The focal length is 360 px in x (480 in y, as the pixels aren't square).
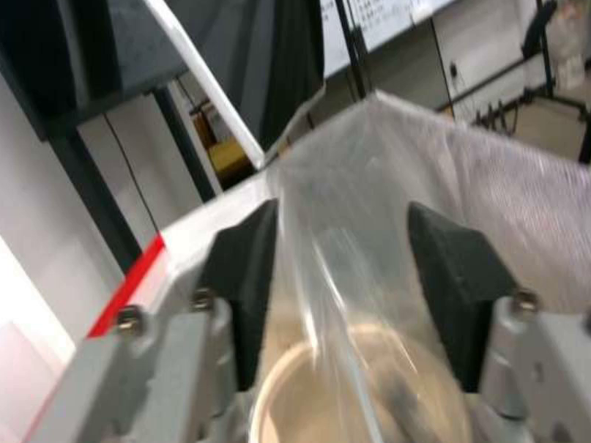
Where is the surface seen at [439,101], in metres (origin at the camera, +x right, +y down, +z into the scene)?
(1.025, -0.641, 2.465)

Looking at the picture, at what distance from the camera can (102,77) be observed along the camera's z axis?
2.402 ft

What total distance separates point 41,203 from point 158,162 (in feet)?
1.462

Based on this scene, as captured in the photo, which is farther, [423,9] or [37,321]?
[423,9]

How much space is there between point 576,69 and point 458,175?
277.7 cm

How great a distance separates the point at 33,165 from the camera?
764 millimetres

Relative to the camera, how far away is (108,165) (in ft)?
3.152

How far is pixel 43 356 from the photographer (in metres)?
0.702

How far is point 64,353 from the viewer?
73.0 cm

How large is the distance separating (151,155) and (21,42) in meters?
0.596

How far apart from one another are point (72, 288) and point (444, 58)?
7.862 feet

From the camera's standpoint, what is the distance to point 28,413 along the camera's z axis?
0.745m

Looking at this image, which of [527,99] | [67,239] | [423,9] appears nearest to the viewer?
[67,239]

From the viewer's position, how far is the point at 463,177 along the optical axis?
0.204m

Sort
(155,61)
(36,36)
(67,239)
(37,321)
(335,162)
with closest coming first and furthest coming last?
(335,162) < (36,36) < (37,321) < (67,239) < (155,61)

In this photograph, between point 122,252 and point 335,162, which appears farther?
point 122,252

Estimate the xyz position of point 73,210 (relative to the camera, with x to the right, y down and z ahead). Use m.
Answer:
(-0.506, -0.019, 0.829)

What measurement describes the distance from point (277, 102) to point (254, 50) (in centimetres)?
10.6

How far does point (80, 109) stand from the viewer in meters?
0.642

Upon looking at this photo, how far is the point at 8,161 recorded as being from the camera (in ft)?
2.354

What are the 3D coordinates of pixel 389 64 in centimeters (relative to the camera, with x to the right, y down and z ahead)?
(64.5, -80.4, 237.3)

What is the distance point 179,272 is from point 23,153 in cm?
67.1

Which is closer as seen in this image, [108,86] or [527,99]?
[108,86]
